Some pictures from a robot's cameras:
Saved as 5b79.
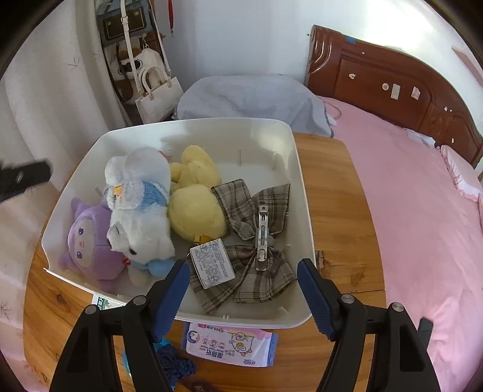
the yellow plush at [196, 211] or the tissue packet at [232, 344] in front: The tissue packet
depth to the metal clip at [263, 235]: 8 inches
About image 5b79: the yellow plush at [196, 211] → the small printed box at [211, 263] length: 2 inches
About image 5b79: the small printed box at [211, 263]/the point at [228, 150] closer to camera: The small printed box at [211, 263]
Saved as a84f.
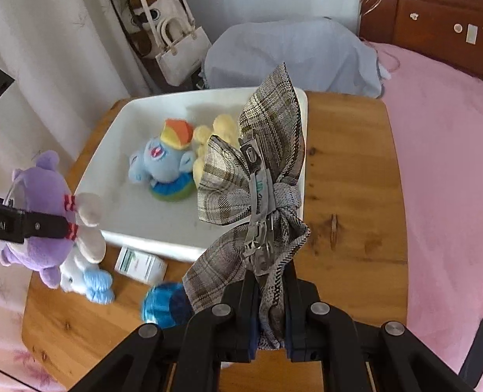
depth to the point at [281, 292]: 4 inches
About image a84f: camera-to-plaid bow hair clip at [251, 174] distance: 5 inches
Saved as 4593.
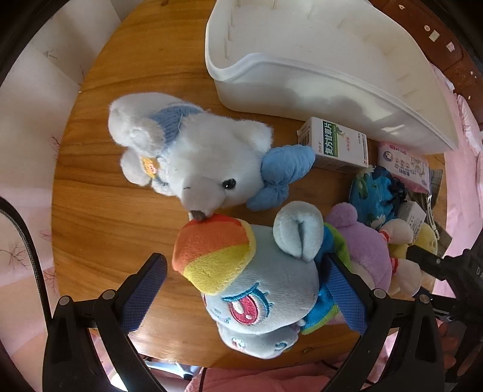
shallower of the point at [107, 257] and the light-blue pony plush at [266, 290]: The light-blue pony plush at [266, 290]
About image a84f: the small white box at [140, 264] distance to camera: 11 inches
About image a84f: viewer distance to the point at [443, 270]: 12 inches
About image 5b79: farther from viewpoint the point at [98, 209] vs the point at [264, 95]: The point at [264, 95]
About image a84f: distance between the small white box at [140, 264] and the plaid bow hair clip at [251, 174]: 9 inches
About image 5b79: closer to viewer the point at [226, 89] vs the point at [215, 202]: The point at [215, 202]
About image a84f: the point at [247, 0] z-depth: 29 inches
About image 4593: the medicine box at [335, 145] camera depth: 5 inches
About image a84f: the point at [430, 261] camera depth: 13 inches
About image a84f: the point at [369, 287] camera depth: 9 inches
